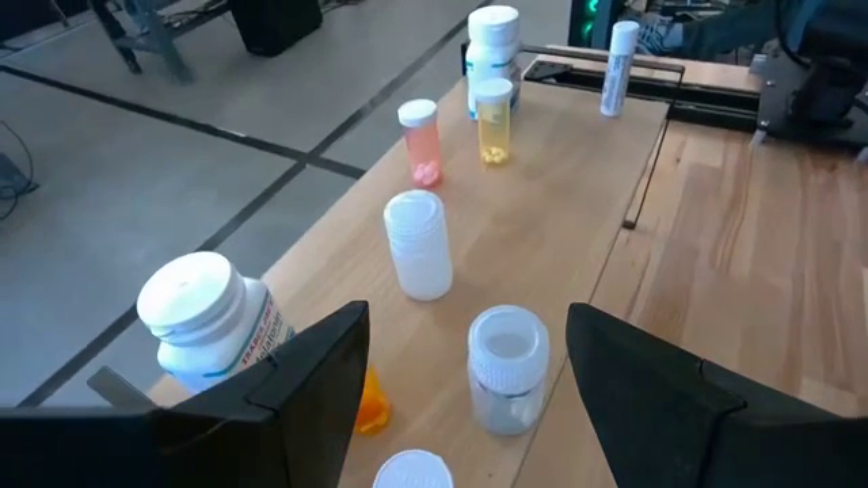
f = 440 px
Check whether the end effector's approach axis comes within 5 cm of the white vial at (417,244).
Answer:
Yes
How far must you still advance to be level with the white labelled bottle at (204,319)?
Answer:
I'd say 6 cm.
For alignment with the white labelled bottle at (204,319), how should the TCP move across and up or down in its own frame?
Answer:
It's 10 cm left and 3 cm down in the gripper's frame.
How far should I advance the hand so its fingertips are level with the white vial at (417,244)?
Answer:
12 cm or so.
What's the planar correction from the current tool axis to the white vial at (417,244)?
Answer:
To line the gripper up with the white vial at (417,244) in its own frame, it should move 2 cm left and 2 cm down.
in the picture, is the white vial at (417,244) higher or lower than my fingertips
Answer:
The white vial at (417,244) is higher in the picture.
